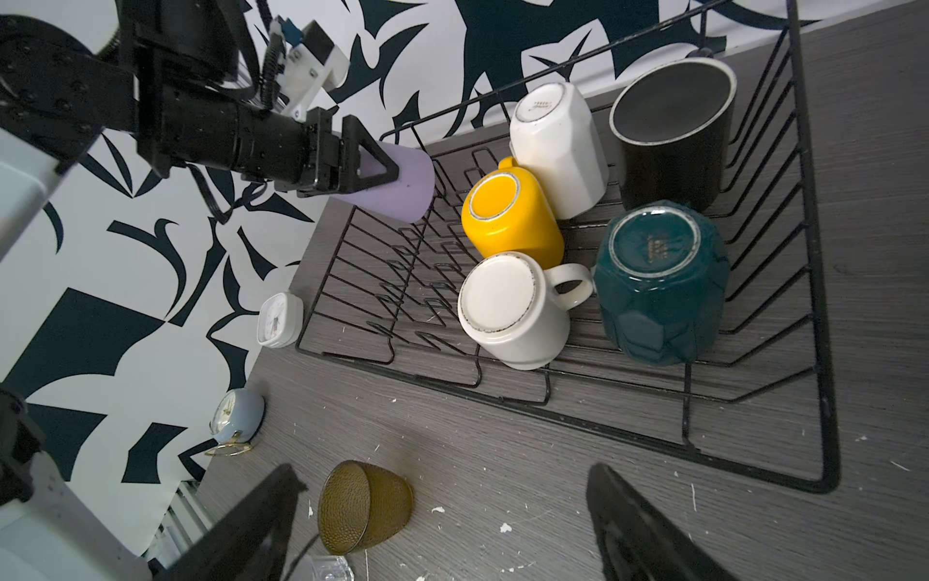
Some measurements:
**Question:** Were the photo printed and hung upside down on a wall, which of the teal mug at (663,263) or the white ceramic mug at (556,146) would be seen nearer the floor?
**Answer:** the white ceramic mug

**Question:** For a time-of-flight sensor at the lens, would the teal mug at (663,263) or the white ceramic mug at (556,146) return its echo later? Answer the teal mug at (663,263) or the white ceramic mug at (556,146).
**Answer:** the white ceramic mug

**Question:** If a fog effect that thickens with distance were added to this image, which of the teal mug at (663,263) or the white ceramic mug at (556,146) would look more washed out?
**Answer:** the white ceramic mug

**Question:** In the camera's view, would moving the gripper a little to the right bring it sideways nearer to the teal mug at (663,263)?
**Answer:** yes

**Question:** If the image is split into two equal columns numbered 0 and 1 from the left, which holds the teal mug at (663,263), column 1 or column 0?
**Answer:** column 1

